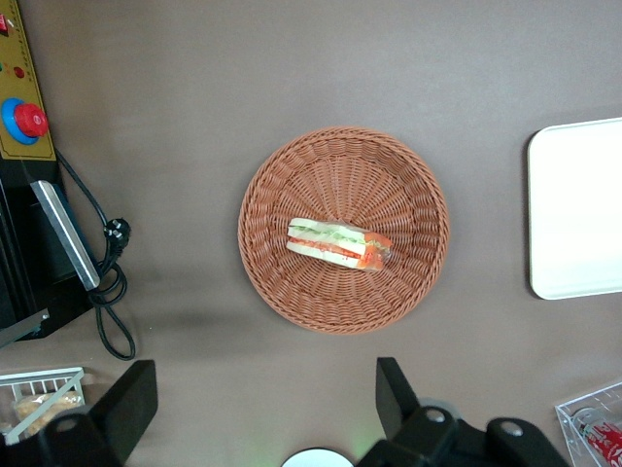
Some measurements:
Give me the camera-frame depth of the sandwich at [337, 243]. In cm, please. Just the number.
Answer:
48.0
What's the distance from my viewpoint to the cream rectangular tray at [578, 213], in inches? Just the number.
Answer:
22.4
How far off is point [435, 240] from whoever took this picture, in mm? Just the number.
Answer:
537
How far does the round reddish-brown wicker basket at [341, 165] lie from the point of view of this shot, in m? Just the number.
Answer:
0.551
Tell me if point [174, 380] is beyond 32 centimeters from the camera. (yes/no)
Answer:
Yes
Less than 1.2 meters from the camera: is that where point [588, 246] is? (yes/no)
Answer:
Yes
